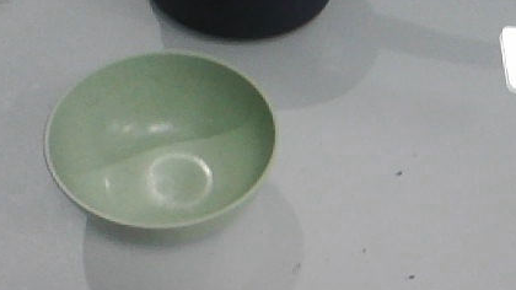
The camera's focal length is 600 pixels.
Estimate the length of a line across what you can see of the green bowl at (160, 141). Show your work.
Physical size ≈ 13.5 cm
Opposite edges: (46, 140), (274, 140)
Size in the image = 274 - 46 = 228 px
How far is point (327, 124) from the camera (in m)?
0.440
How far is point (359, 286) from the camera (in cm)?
37.0
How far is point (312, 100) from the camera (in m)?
0.452
